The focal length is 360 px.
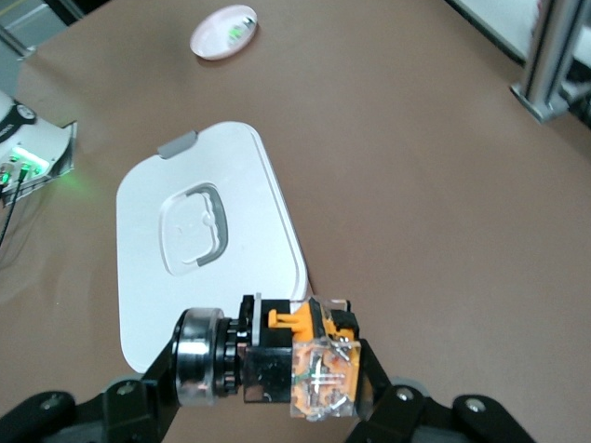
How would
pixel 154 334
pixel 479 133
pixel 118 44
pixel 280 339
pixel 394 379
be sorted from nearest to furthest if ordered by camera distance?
pixel 280 339 < pixel 154 334 < pixel 394 379 < pixel 479 133 < pixel 118 44

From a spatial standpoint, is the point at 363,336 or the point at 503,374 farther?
the point at 363,336

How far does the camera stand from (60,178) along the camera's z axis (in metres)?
0.90

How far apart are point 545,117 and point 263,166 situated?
0.43 m

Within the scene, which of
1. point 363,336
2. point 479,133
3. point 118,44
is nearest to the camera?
point 363,336

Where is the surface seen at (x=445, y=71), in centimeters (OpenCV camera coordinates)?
(26.9, -27.0, 64.2)

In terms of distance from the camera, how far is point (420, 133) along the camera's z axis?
1.970 feet

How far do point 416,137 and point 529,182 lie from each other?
0.18 m

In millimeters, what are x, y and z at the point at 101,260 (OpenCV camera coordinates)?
(-387, 77, 717)

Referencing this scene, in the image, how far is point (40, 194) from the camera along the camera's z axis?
895 millimetres

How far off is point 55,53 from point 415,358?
149.0 centimetres

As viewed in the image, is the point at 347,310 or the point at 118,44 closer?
the point at 347,310

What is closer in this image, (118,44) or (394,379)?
(394,379)

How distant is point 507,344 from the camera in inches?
16.69

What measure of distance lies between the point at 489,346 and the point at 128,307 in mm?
444

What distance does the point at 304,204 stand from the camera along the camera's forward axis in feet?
2.01

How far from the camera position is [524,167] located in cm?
51.4

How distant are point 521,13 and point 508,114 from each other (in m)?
0.18

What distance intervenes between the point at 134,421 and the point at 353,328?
7.7 cm

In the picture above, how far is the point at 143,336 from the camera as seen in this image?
0.41m

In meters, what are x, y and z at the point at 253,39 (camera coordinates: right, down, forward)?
(-0.103, -0.449, 0.886)

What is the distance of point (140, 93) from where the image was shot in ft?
3.12

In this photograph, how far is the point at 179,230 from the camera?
1.607 feet
